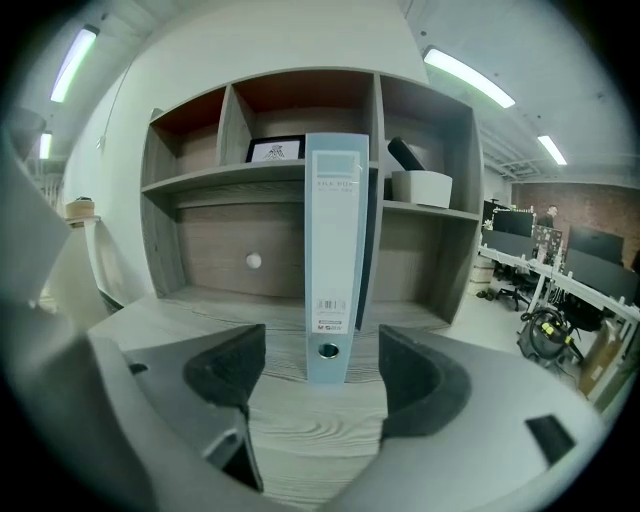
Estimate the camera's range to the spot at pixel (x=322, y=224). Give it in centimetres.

13.6 cm.

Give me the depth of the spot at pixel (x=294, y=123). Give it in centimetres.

31.7 cm.

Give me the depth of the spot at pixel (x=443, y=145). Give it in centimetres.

30.3 cm.

